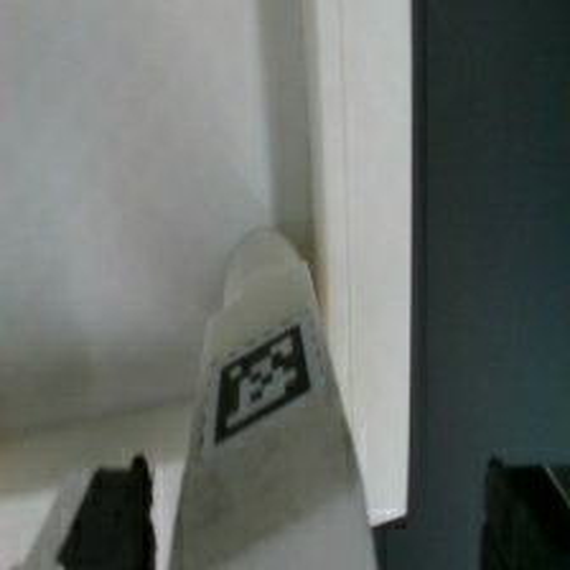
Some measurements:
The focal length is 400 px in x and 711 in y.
Measured in 3D, the distance from pixel [6, 533] to pixel [227, 222] is 3.7 inches.
The z-distance from the camera to pixel [316, 263] is 5.8 inches.
Pixel [487, 120] and pixel [316, 263] are 2.9 inches apart.
The camera's distance to pixel [522, 390] comes out to 7.1 inches.
By my estimate, pixel [227, 222] is 5.9 inches from the camera.
